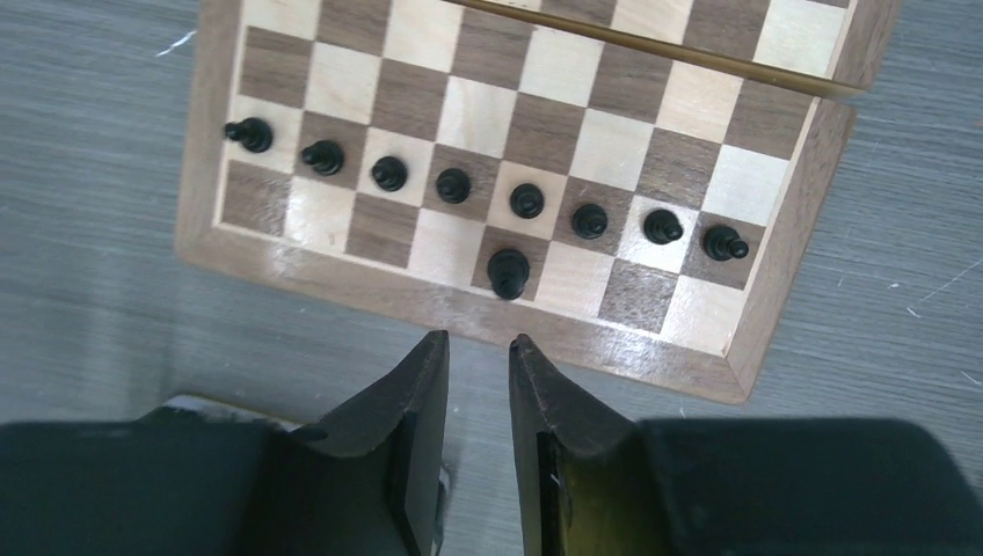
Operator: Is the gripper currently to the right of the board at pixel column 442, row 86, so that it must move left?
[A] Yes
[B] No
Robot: [A] Yes
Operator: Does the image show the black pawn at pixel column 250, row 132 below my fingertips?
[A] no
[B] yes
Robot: [A] no
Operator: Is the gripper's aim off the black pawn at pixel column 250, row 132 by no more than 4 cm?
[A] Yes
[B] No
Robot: [B] No
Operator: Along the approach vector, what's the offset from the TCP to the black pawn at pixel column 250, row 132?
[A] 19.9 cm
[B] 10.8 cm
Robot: [B] 10.8 cm
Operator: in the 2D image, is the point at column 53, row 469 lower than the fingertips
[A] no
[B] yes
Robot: [B] yes
